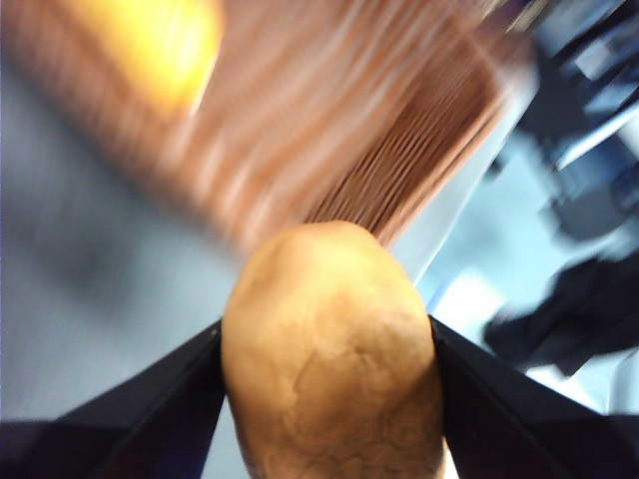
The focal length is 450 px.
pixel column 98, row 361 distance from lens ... 0.290 metres
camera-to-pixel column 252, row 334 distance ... 0.103 metres
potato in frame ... Y
